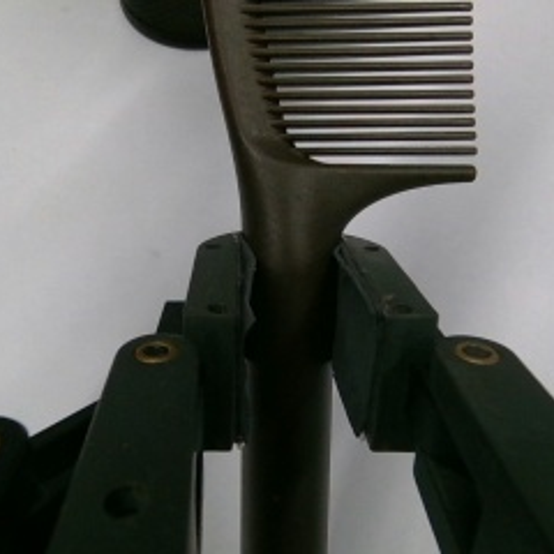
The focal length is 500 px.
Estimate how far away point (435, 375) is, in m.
0.071
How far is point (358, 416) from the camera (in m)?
0.083
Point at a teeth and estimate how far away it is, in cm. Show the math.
Location: (363, 63)
Opposite edges: (261, 83), (471, 78)
Span in pixels = sqrt((471 - 261)^2 + (83 - 78)^2) = 210 px
Real span ≈ 4.0 cm
Distance from the camera = focal length * real span / span in pixels = 500 * 4.0 / 210 = 9.5 cm
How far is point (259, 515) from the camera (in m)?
0.099
